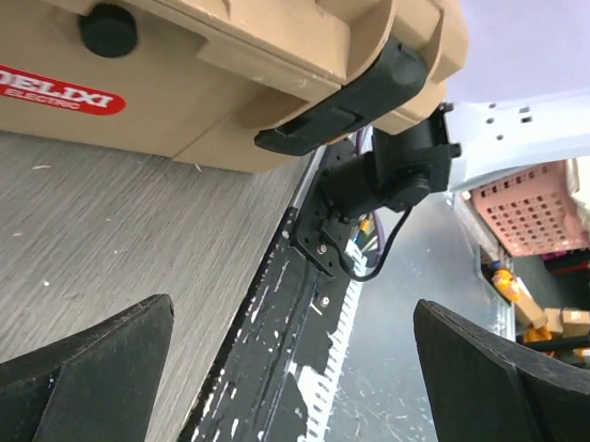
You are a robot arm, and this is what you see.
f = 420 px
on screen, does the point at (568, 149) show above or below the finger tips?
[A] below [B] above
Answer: B
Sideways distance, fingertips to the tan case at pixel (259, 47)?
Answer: left by 1.5 cm
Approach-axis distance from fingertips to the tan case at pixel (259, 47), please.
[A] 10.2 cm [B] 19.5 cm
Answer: A
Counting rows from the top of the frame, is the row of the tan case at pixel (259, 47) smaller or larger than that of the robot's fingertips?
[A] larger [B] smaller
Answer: B
